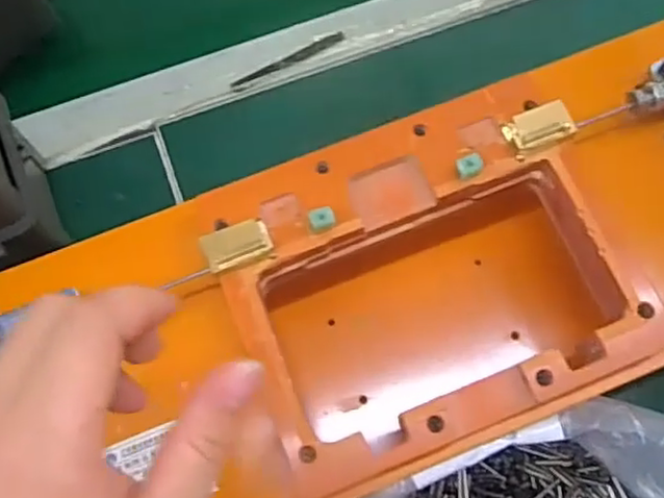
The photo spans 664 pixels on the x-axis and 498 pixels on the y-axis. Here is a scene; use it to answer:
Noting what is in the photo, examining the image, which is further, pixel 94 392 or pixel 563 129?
pixel 563 129

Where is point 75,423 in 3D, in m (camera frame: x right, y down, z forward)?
(-0.067, 0.046, 0.183)

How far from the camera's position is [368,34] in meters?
0.501

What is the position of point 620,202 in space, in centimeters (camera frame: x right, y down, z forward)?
(18.0, -2.9, 43.2)

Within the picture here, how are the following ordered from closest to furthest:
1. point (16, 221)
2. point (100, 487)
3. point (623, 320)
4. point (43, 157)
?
point (100, 487)
point (623, 320)
point (16, 221)
point (43, 157)

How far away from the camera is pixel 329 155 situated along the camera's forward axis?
36.6cm

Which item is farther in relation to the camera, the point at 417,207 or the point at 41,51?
the point at 41,51

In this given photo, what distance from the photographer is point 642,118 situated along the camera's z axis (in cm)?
36.5

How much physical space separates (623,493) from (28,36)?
47.2 centimetres

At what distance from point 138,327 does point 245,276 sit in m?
0.134

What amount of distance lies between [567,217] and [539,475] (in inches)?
5.30

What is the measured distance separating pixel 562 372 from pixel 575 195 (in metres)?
0.091

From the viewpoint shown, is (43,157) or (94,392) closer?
(94,392)

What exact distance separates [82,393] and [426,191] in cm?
22.1

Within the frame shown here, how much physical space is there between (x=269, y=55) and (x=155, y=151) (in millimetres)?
107

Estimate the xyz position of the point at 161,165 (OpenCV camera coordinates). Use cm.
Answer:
(-11.7, -5.8, 47.8)

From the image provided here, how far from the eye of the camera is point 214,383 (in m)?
0.207

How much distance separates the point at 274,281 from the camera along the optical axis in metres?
0.364

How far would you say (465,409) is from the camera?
12.93 inches

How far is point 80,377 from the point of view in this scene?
19.0 centimetres

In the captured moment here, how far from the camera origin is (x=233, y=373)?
0.208 meters

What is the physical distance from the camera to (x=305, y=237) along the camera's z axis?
351 millimetres

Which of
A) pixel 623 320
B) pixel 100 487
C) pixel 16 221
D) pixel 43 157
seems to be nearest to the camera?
pixel 100 487
